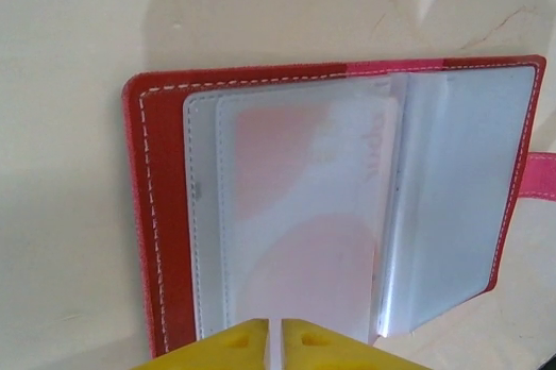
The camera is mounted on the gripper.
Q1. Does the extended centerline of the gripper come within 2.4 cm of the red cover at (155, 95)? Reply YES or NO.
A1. NO

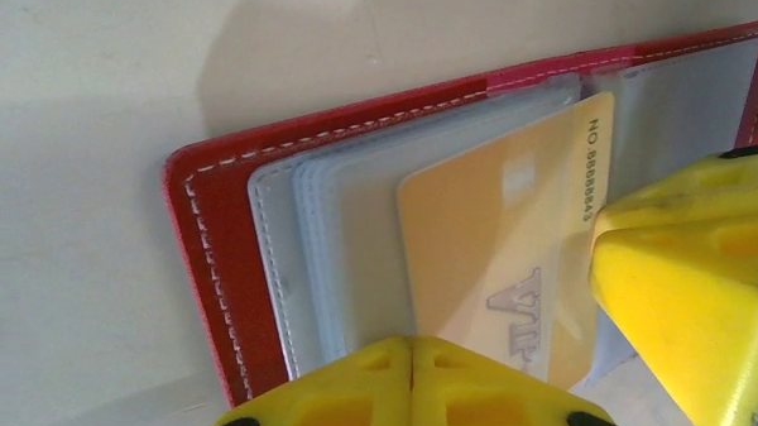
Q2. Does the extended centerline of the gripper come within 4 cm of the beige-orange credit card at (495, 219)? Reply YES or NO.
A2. YES

